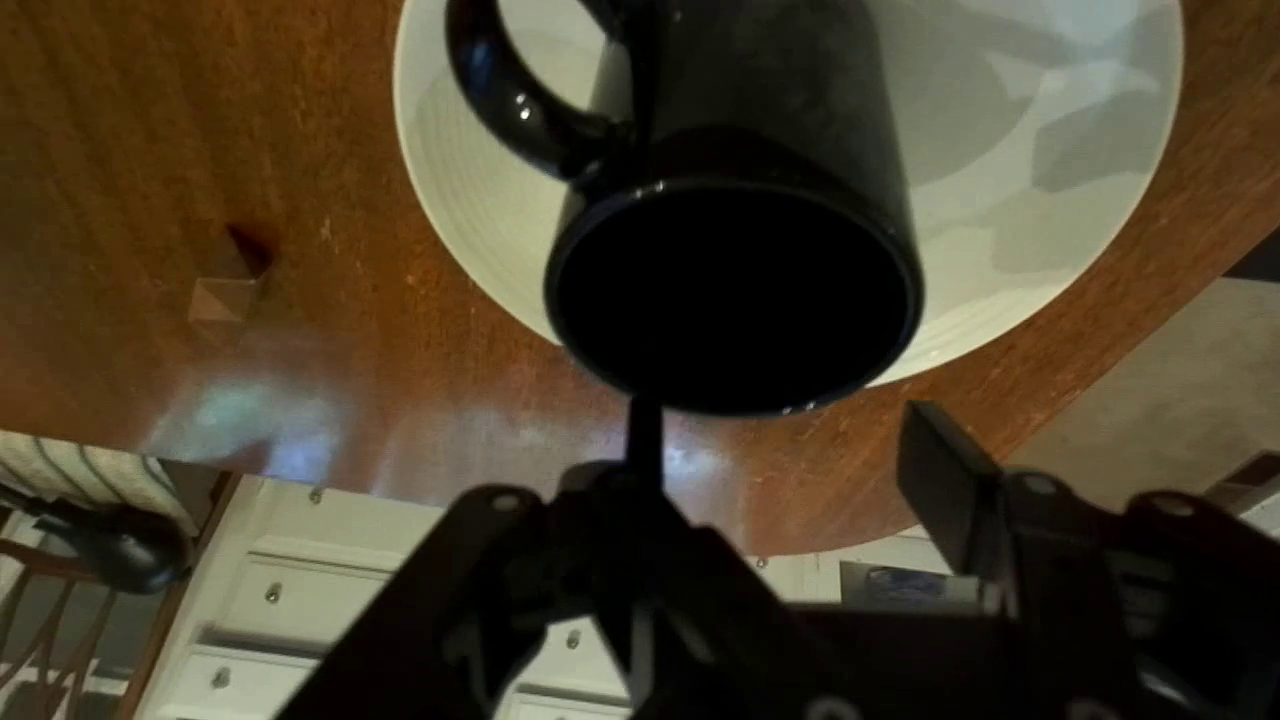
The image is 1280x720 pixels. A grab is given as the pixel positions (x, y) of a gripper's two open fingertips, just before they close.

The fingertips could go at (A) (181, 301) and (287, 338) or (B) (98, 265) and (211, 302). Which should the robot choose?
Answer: A

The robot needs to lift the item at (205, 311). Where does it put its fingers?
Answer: [[181, 268], [282, 311]]

